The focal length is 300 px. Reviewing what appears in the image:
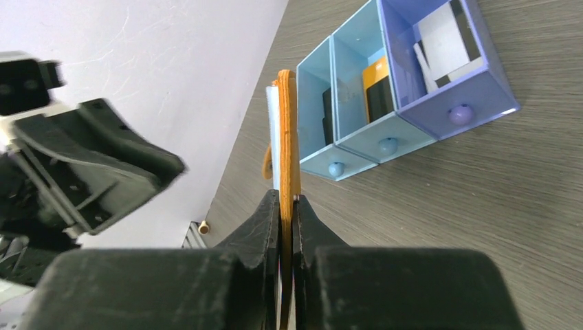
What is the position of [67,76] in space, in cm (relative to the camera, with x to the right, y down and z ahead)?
(-45.4, -18.0, 59.3)

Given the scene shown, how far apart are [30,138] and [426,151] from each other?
34.7 cm

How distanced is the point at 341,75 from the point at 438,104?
0.474 ft

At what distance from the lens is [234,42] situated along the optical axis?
74.0 centimetres

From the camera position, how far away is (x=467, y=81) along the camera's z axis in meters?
0.223

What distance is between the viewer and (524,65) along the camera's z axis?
10.28 inches

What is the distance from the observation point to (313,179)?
45.2 centimetres

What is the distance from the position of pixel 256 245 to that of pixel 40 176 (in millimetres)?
239

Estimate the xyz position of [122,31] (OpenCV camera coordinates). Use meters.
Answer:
(-0.360, -0.283, 0.619)

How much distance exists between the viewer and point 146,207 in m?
0.745

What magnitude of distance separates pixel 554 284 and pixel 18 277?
48.2 cm

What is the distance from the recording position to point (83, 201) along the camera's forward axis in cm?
22.5

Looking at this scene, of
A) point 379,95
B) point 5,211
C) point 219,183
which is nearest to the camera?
point 5,211

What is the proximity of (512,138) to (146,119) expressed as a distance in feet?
2.258

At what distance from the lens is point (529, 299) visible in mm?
215

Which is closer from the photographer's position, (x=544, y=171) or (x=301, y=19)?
(x=544, y=171)

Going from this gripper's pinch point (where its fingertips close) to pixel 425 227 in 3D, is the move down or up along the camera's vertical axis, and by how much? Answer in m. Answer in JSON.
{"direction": "down", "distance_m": 0.044}

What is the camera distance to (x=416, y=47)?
0.332 metres

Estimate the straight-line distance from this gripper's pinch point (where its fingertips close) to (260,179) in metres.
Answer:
0.436

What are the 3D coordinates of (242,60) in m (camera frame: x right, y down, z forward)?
(-0.130, -0.270, 0.762)

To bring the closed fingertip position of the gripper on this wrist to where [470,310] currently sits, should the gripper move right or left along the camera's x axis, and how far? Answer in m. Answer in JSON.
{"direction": "right", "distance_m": 0.021}

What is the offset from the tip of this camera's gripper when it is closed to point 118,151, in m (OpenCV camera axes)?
(-0.134, -0.028, 0.082)

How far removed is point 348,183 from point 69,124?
0.301 metres

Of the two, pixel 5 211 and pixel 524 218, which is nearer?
pixel 524 218

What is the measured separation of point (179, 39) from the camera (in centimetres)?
67.7

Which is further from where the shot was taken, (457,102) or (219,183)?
(219,183)

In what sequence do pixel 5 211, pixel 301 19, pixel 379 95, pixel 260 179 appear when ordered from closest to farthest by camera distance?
pixel 5 211
pixel 379 95
pixel 260 179
pixel 301 19
